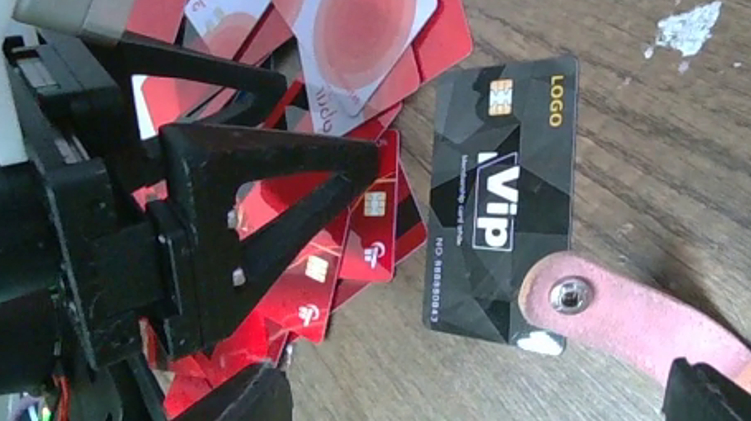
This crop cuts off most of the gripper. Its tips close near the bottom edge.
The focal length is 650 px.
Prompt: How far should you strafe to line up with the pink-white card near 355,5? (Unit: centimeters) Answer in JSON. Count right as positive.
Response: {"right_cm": -4.7}

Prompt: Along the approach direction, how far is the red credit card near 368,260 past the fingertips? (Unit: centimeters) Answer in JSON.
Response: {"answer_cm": 12.3}

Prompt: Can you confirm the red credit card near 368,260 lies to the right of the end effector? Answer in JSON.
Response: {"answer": false}

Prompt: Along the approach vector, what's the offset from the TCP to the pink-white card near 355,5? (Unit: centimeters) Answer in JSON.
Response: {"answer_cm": 17.8}

